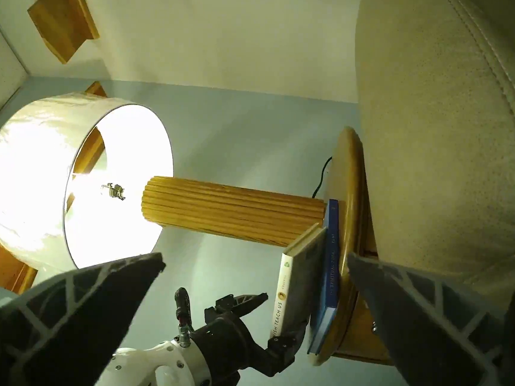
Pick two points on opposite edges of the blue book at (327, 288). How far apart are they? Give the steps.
Actual size ≈ 22.8 cm
Opposite edges: (319, 350), (338, 204)
Size in pixels = √((338 - 319)² + (350 - 204)²) = 147 px
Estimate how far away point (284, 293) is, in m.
0.35
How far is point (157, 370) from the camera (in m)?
0.29
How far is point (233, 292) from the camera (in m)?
0.91
